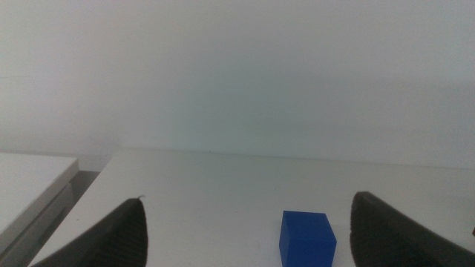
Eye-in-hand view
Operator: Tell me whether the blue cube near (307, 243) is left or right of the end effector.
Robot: right
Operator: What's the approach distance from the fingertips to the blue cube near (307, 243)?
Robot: roughly 18.5 centimeters
